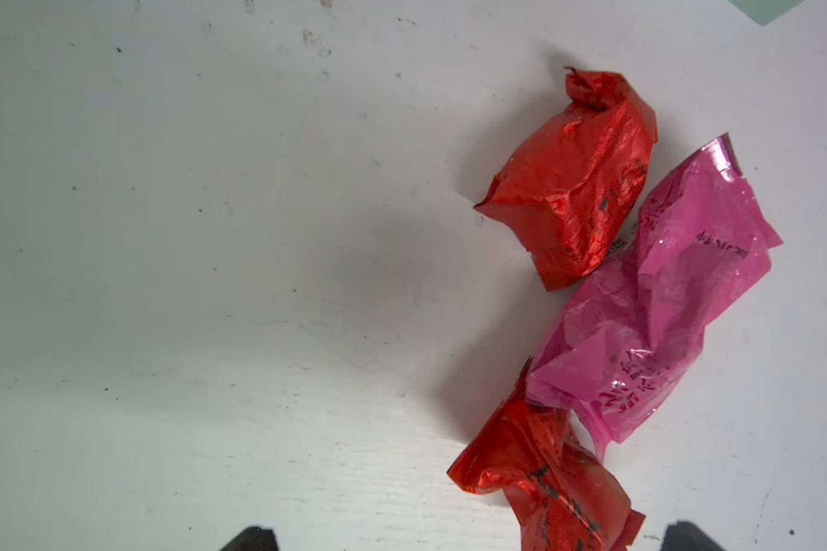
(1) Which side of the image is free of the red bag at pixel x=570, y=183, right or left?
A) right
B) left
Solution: B)
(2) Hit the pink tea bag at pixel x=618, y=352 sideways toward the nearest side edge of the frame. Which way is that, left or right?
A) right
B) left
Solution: A)
